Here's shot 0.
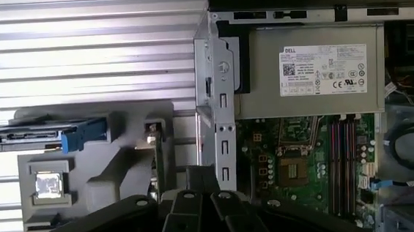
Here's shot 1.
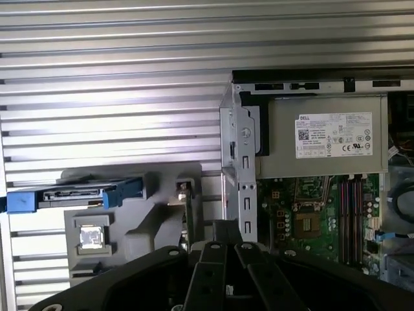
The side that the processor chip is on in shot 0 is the left.
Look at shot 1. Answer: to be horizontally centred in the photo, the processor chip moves right.
